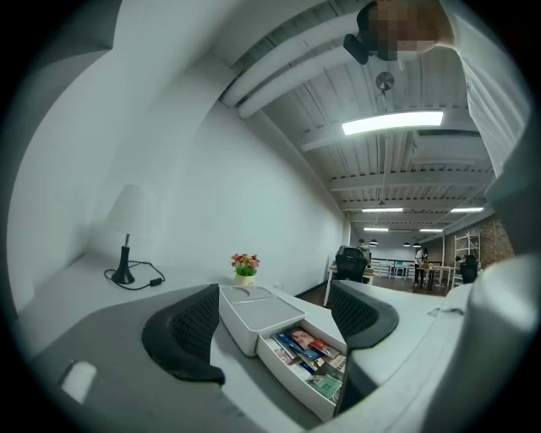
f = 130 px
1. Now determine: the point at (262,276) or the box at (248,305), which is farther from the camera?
the point at (262,276)
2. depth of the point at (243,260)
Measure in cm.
68.2 cm
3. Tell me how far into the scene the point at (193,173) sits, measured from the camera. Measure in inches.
37.2 in
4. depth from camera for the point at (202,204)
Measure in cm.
101.2 cm
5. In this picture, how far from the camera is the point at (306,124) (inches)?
70.4 in
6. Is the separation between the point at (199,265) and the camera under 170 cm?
yes
